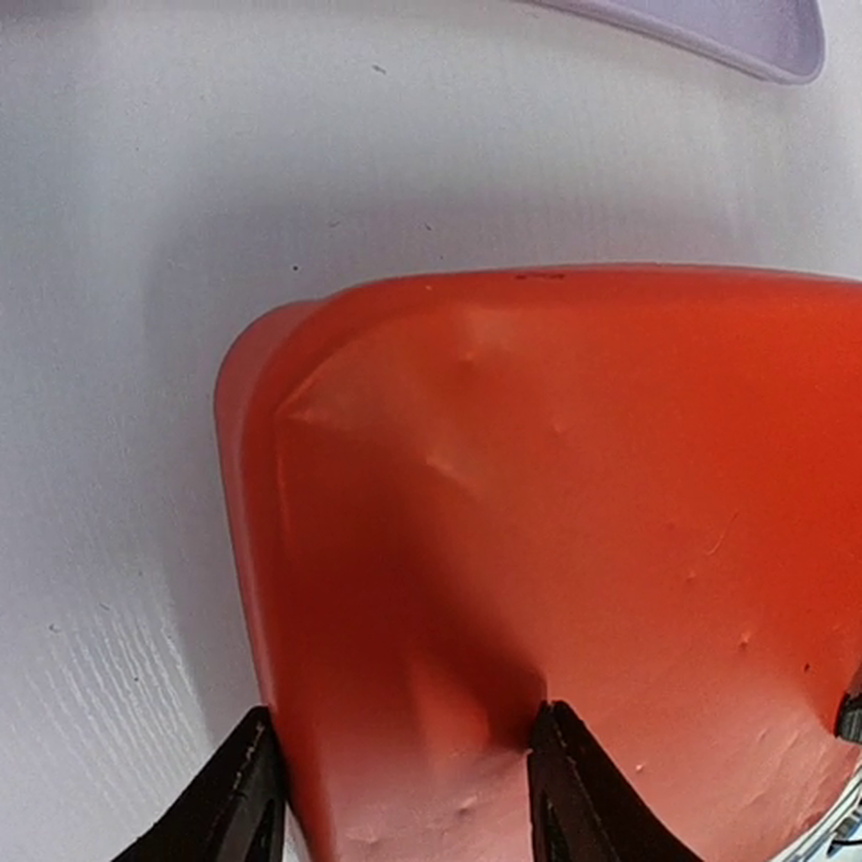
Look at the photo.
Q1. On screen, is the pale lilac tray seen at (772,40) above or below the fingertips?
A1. Above

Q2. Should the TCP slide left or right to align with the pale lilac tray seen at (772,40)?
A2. Right

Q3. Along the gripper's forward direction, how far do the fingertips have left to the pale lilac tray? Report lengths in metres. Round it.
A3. 0.14m

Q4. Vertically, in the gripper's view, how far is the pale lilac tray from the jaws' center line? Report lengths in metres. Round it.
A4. Up: 0.14m

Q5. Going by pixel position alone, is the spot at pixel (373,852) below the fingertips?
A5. Yes

